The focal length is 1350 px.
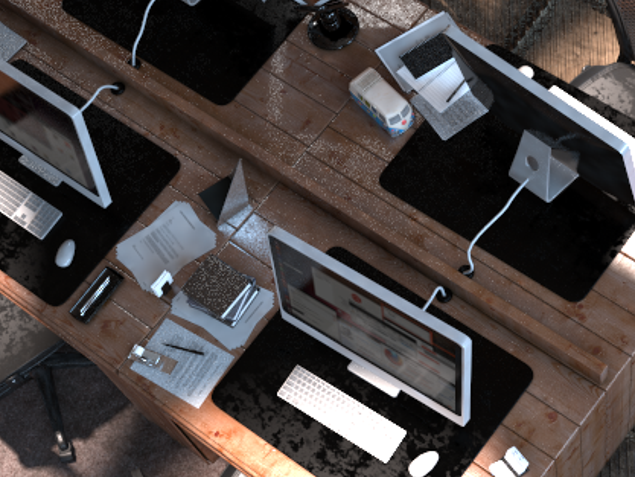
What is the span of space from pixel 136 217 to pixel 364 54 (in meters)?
1.00

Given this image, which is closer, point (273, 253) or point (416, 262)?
point (273, 253)

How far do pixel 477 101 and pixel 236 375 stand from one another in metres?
1.28

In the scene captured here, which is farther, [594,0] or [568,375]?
[594,0]

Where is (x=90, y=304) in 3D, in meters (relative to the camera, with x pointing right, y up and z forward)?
(-0.77, -0.23, 4.68)

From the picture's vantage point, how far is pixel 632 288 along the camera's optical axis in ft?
14.2

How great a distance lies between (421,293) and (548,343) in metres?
0.49

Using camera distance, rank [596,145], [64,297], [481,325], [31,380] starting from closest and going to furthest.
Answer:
[596,145] → [481,325] → [64,297] → [31,380]

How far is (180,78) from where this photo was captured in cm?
504

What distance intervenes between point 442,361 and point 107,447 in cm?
183

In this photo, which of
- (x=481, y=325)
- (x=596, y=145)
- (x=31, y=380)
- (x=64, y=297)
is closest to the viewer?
(x=596, y=145)

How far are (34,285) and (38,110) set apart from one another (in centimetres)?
63

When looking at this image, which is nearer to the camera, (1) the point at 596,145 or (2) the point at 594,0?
(1) the point at 596,145

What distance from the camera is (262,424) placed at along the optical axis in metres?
4.35

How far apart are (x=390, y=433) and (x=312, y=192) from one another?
35.1 inches

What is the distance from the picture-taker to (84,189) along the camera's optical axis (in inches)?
187

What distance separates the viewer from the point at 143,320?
15.2ft

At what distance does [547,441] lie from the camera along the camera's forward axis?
4149 millimetres

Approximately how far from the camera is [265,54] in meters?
5.02

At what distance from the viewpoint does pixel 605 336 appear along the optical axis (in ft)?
14.0

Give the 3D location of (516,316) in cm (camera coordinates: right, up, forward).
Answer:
(63, -25, 426)

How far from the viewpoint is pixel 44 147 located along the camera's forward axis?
4.72m

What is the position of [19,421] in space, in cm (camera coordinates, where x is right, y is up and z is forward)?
(-116, -72, 536)
